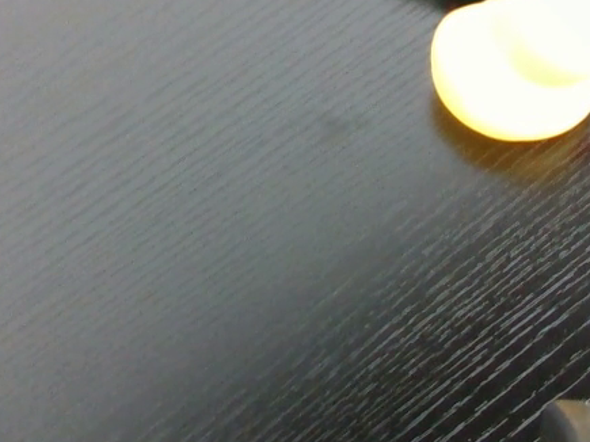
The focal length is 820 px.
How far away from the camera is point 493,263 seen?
22.5cm

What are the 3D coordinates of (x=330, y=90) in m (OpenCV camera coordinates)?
(0.011, -0.041, 0.258)

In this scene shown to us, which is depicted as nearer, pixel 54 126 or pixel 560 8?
pixel 560 8

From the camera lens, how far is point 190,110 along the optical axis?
262mm

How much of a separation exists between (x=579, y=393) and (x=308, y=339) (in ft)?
0.23

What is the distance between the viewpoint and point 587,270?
0.722ft

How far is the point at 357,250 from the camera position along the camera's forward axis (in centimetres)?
23.2

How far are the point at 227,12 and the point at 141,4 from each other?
31 mm

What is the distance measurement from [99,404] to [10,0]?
15.4 cm

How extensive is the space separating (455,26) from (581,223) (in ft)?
0.21

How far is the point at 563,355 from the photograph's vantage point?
0.691 ft

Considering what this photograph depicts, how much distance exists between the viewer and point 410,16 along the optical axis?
0.873 feet

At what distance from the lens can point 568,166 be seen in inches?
9.24

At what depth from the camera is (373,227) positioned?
0.23 meters

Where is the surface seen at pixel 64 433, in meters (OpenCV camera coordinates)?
(-0.062, 0.057, 0.220)

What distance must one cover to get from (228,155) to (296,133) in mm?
22

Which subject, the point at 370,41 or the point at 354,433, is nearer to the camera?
the point at 354,433

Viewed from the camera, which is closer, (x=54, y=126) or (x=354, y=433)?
(x=354, y=433)

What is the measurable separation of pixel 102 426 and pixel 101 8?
0.476 ft

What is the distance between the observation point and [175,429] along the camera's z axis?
216mm

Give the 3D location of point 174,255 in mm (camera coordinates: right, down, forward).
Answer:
(-35, 10, 240)
